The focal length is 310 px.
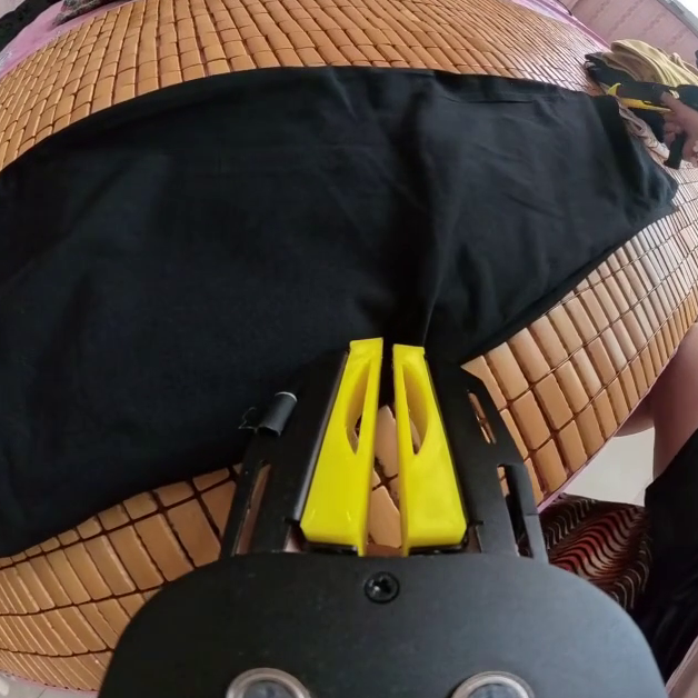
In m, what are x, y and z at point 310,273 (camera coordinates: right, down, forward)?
(-0.022, -0.043, 0.175)

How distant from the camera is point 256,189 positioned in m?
0.177

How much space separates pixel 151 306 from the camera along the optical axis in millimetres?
156

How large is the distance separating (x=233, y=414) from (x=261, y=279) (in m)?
0.074

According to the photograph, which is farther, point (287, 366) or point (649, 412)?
point (649, 412)

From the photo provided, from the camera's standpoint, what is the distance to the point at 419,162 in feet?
0.646

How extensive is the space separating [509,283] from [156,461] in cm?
24.7

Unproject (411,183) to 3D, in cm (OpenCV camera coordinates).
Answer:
(4.1, -11.5, 19.5)

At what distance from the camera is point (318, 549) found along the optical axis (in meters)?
0.062

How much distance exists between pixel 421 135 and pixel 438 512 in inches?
9.68

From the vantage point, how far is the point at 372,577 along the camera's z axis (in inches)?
1.90

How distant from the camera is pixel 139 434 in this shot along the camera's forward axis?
0.470ft

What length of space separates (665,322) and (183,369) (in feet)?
1.450

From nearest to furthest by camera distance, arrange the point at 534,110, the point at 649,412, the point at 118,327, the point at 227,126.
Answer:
the point at 118,327, the point at 227,126, the point at 534,110, the point at 649,412

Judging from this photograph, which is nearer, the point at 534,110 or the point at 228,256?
the point at 228,256

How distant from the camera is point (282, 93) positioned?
192mm

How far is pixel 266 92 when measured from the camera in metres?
0.190

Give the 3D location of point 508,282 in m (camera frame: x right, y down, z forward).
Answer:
(0.112, -0.047, 0.198)

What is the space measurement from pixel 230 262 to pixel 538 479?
0.785 feet

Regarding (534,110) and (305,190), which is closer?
(305,190)

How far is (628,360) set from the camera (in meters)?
0.206

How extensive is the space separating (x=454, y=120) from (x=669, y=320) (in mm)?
324

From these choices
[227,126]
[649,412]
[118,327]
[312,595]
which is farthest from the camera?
[649,412]
